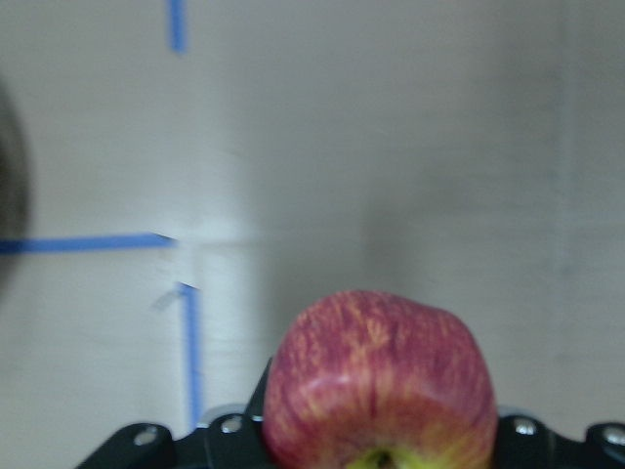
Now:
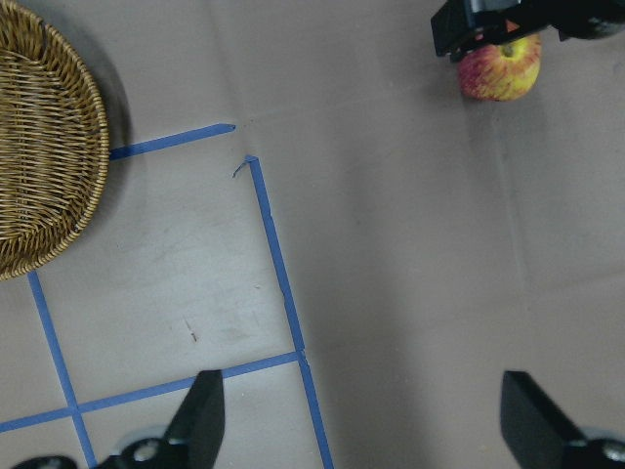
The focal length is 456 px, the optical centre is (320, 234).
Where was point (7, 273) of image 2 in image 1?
out of view
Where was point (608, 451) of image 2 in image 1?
on the gripper
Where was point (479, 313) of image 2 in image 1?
out of view
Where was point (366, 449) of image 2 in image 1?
out of view
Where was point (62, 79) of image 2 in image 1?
out of view
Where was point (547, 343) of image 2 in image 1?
out of view
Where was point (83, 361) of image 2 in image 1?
out of view
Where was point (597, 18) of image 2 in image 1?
moved
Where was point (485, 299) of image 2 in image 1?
out of view
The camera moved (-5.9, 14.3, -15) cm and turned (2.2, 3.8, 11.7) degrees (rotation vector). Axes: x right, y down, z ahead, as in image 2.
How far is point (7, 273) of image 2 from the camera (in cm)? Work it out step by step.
Same point in image 1: out of view, so can't triangulate
Depth by eye ≈ 40.0 cm
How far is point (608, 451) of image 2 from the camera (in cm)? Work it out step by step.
Same point in image 1: it moves with the camera, so can't triangulate
Depth by eye ≈ 9.5 cm
